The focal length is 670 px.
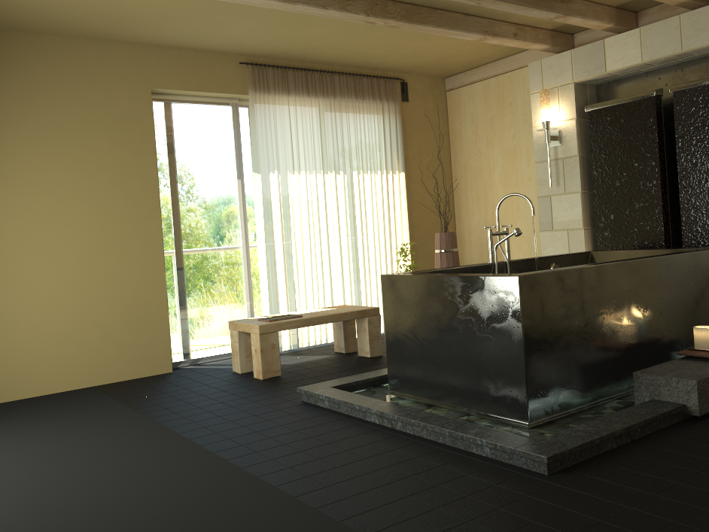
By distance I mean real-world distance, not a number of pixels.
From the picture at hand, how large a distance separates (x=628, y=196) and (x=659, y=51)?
1.11 m

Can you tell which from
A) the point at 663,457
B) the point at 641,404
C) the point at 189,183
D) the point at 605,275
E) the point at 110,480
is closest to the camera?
the point at 663,457

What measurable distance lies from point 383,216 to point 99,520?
4.59 m

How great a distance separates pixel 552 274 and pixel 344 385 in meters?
1.53

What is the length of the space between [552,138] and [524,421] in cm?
326

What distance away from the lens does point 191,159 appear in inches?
226

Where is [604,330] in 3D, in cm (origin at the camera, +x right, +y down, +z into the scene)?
(132, 34, 354)

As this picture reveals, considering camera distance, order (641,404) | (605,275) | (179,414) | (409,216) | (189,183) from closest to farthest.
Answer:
(641,404), (605,275), (179,414), (189,183), (409,216)

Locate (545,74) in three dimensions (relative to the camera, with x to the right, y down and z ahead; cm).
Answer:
(167, -168, 579)

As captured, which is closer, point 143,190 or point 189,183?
point 143,190

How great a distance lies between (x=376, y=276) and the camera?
6.63 m

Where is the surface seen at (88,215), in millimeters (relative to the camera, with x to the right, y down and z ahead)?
(-2033, -386, 5079)

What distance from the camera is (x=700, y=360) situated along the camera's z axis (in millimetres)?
3564

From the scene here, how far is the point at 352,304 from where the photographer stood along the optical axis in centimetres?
645

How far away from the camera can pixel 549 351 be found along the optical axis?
328 cm

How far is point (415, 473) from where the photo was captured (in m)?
2.76

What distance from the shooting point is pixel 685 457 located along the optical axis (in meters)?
2.74

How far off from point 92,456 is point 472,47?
4701 mm

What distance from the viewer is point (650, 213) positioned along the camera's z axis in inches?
202

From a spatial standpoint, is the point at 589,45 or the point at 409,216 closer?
the point at 589,45

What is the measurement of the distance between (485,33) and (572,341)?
2.91 m

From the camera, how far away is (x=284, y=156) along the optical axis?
19.8 feet

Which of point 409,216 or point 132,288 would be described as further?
point 409,216
